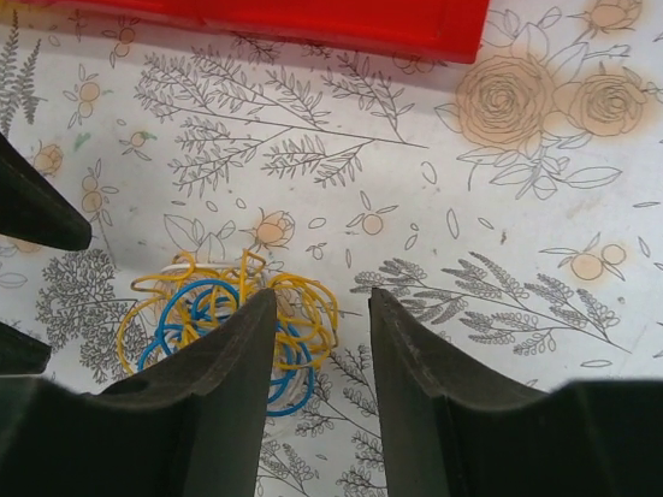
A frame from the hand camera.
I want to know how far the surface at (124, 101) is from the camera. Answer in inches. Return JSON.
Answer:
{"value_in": 9.8}
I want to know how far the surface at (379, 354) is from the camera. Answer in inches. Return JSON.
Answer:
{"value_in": 4.7}
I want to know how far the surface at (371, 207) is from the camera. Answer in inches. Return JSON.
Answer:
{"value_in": 8.4}
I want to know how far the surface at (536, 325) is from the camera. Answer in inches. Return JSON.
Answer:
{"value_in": 7.6}
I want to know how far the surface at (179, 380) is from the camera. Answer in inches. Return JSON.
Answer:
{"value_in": 3.0}
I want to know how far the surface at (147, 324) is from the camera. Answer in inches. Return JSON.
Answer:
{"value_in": 9.3}
